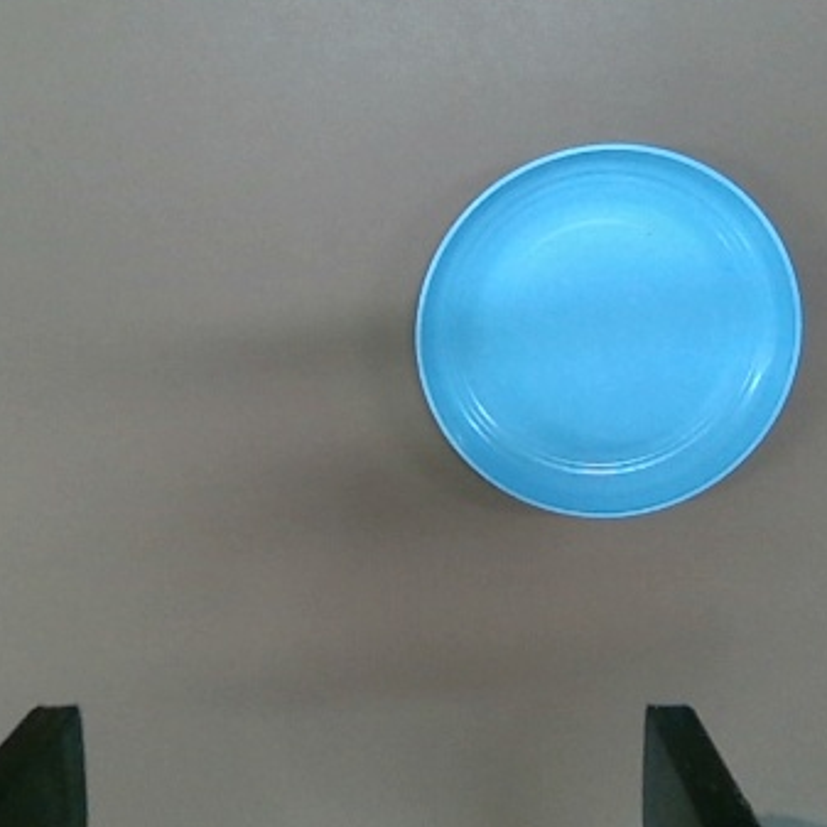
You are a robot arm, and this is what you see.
remaining fingertip advance to the blue plate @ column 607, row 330? Answer in cm.
Answer: approx. 35.0 cm
Looking at the gripper, is the blue plate off to its left or its right?
Answer: right
